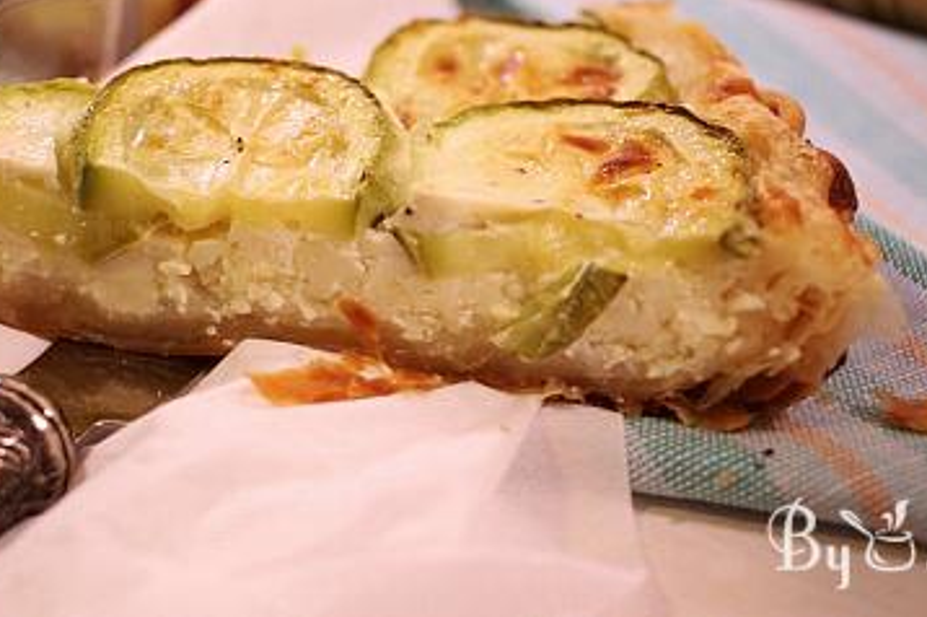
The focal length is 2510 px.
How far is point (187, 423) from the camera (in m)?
0.30
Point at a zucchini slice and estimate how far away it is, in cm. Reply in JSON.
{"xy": [573, 187], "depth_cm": 30.9}
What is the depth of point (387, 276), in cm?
31.4
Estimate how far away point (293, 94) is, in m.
0.33
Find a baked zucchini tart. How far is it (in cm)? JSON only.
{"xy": [410, 213], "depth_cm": 31.0}
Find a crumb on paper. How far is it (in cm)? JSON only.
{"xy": [340, 382], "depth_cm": 31.4}
